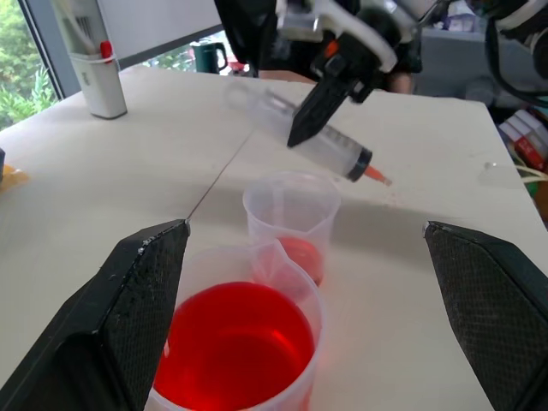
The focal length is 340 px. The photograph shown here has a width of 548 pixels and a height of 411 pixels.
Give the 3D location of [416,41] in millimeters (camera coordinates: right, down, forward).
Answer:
(109, -127, 256)

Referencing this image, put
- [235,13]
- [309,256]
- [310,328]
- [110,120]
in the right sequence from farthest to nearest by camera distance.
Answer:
[235,13] → [110,120] → [309,256] → [310,328]

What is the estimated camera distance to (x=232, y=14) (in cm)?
101.9

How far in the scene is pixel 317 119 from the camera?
276 millimetres

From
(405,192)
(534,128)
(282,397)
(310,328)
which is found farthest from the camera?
(534,128)

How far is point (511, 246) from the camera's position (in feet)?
0.244

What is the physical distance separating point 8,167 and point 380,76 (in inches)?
18.75

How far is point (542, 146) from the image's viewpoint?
4.098ft

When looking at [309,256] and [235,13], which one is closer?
[309,256]

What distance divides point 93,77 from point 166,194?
0.264 metres

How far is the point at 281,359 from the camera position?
0.739 feet

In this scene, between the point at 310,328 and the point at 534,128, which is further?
the point at 534,128

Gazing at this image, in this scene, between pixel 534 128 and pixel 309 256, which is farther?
pixel 534 128

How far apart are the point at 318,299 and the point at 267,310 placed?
47 mm

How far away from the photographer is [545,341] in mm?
57

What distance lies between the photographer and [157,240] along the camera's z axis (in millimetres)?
79

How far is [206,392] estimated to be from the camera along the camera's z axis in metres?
0.212

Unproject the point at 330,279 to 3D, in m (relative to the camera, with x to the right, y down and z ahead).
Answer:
(0.052, 0.066, 0.305)

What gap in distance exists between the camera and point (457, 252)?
84 millimetres

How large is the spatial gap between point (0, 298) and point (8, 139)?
0.328m

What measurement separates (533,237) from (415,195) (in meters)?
0.126

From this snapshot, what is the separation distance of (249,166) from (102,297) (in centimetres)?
40.5

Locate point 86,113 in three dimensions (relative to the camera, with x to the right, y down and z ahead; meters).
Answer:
(-0.322, -0.161, 0.577)
